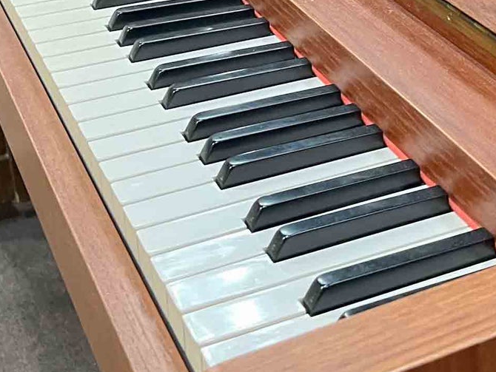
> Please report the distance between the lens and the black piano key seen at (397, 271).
28.7 inches
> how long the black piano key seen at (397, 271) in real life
3.5 inches
